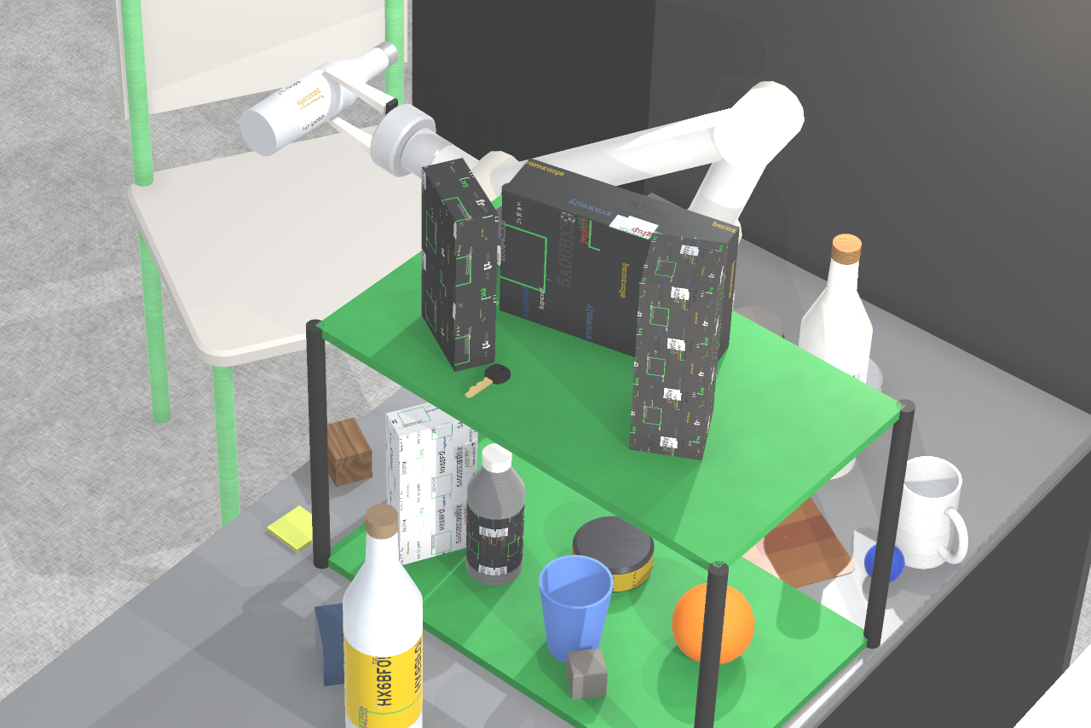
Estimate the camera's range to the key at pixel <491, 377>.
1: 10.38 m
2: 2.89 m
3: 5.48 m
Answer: 2
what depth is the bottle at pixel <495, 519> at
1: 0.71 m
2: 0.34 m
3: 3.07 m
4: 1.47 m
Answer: 3
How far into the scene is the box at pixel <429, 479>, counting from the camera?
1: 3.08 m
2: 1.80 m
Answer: 1
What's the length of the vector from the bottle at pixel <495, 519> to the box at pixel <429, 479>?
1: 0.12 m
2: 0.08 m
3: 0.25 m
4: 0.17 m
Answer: 2
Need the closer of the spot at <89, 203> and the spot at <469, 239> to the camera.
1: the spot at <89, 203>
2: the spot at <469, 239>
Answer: 2
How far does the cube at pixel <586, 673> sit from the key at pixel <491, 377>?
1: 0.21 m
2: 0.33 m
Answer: 2
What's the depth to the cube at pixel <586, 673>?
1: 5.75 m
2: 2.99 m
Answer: 2
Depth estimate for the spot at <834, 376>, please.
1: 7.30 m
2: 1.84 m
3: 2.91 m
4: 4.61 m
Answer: 3
